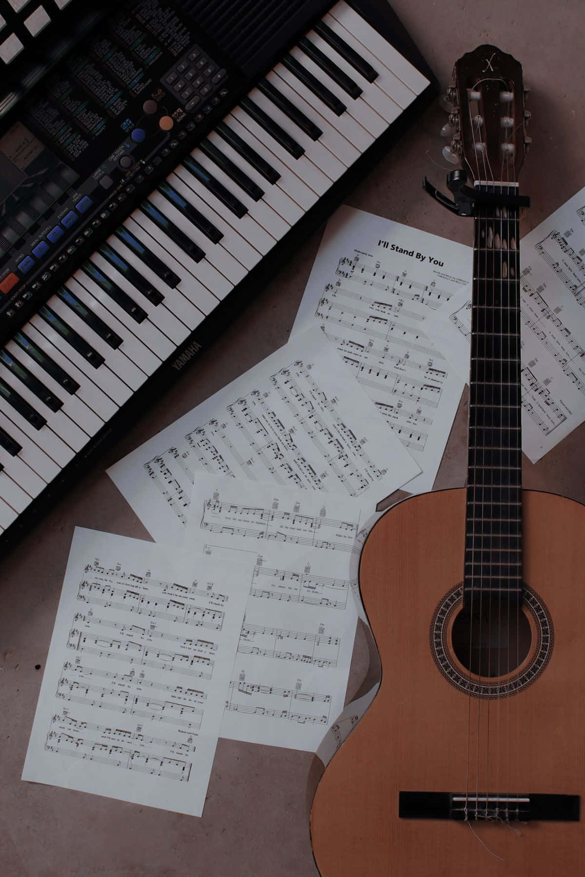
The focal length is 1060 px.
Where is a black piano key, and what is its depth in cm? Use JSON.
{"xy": [215, 187], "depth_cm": 115.2}
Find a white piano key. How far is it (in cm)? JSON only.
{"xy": [154, 311], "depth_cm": 115.8}
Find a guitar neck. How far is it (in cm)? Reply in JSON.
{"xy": [496, 409], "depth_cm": 108.5}
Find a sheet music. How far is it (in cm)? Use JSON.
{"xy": [271, 438], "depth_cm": 125.2}
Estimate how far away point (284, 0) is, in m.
1.151
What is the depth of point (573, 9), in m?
1.237
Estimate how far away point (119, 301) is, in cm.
115.3
